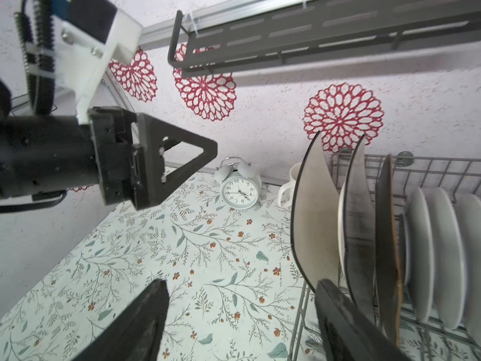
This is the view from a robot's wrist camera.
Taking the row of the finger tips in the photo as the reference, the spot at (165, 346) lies below it.
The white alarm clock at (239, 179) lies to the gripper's left.
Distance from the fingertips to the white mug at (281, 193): 0.434 metres.
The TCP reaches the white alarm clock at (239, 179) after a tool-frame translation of 0.011 metres left, 0.147 metres down and 0.394 metres forward.
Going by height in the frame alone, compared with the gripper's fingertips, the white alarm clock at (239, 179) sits higher.
